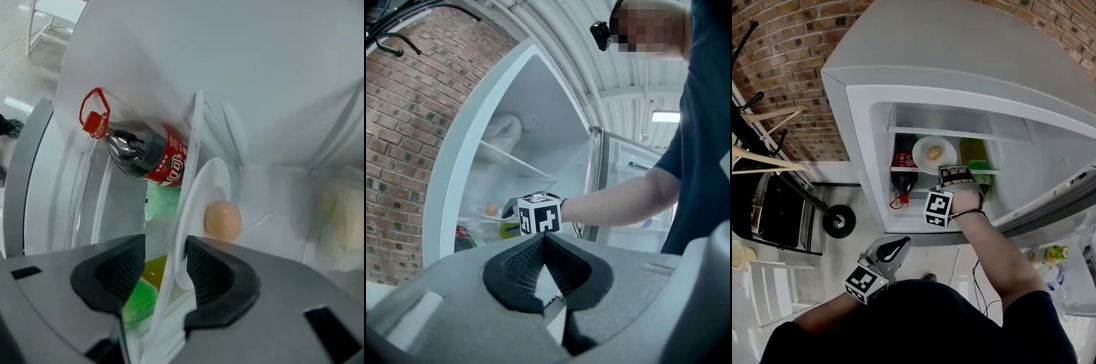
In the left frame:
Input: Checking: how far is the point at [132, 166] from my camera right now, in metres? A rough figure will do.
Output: 0.17 meters.
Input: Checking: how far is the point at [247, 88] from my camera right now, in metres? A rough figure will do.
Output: 0.11 meters.
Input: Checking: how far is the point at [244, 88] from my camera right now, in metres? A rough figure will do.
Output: 0.11 meters.
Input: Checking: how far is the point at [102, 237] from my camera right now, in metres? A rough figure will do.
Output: 0.20 meters.
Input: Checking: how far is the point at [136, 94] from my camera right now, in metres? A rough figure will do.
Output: 0.14 meters.
